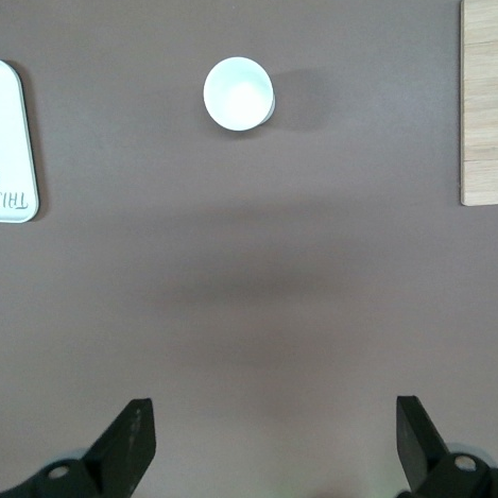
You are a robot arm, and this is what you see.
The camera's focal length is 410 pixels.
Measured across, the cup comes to 0.076 m.
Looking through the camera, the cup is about 0.484 m away.
